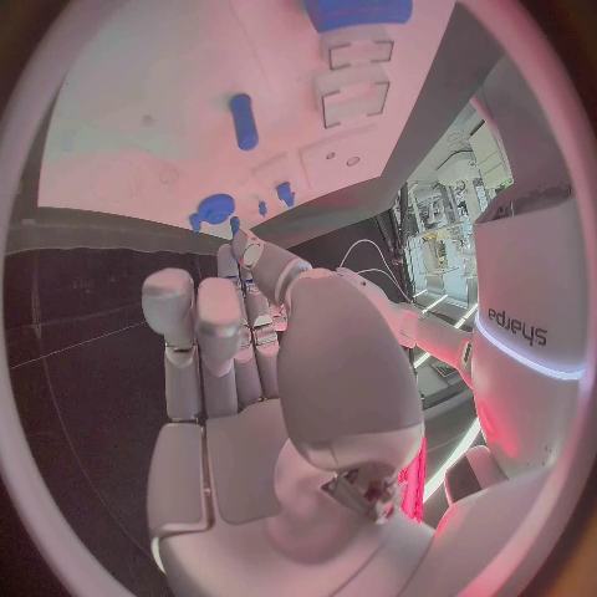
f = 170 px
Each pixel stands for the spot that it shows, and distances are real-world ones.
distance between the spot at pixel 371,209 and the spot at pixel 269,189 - 455 millimeters
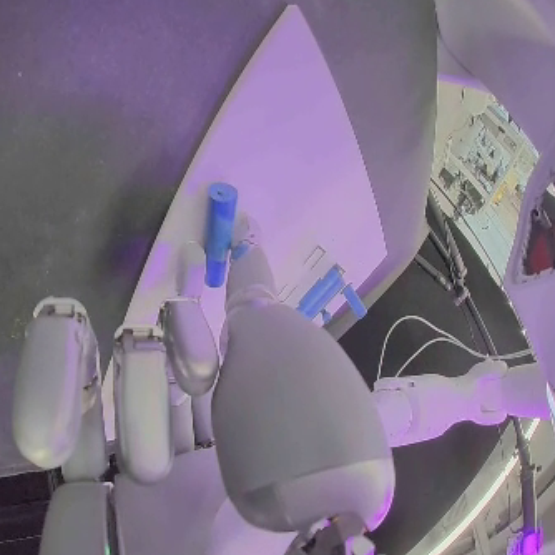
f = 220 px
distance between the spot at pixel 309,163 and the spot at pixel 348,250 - 146 millimeters
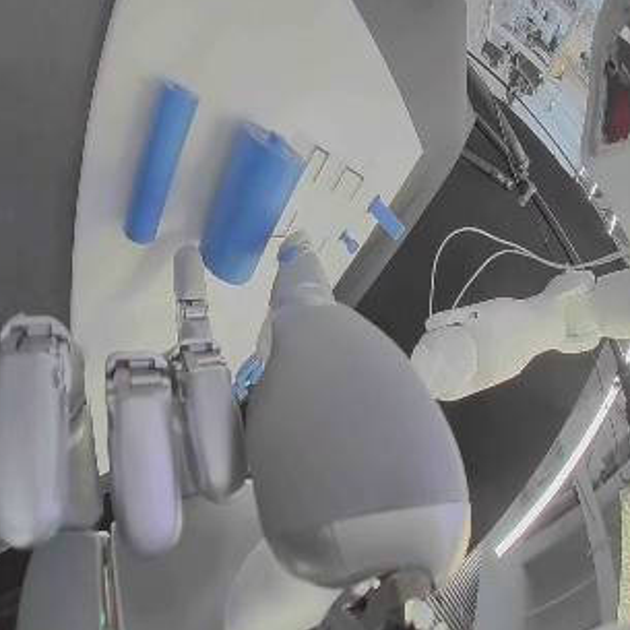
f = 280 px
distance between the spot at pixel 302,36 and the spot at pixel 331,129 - 67 millimeters
